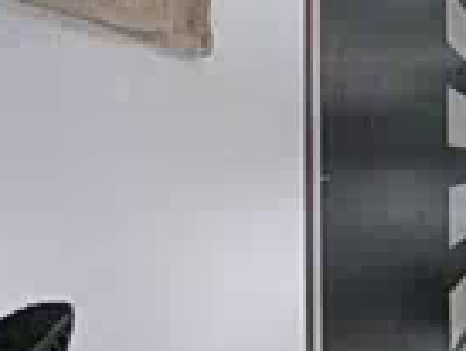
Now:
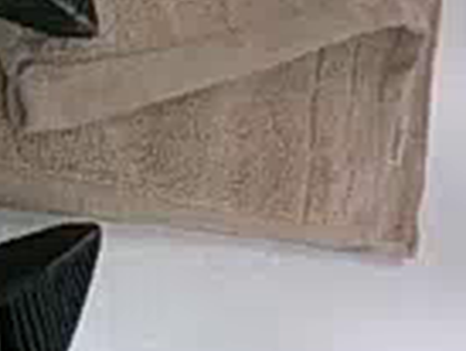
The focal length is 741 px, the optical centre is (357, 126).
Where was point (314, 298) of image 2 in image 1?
[114, 81]
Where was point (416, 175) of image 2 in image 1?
out of view
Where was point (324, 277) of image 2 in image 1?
[123, 64]
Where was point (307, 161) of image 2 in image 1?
out of view
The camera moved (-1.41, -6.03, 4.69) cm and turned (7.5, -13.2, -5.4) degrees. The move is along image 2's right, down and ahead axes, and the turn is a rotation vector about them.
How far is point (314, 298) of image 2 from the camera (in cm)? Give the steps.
Same point in image 1: (114, 81)
Lens distortion: small
Corrected for the turn = (114, 81) rotated by (-7.5, 13.2, 5.4) degrees = (293, 164)
Shift in y = 164 - 298 = -134 px
Pixels from centre = 164 - 126 = 38 px
Depth = (focal length · move down - pixels from centre · move ahead) / shift = (741 · (-6.03) - 38 · 4.69) / (-134) = (-4468.23 - 178.22) / (-134) = -4646.45 / (-134) = 34.7 cm
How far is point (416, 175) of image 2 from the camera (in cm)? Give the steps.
Same point in image 1: out of view, so can't triangulate
Depth ≈ 40.6 cm
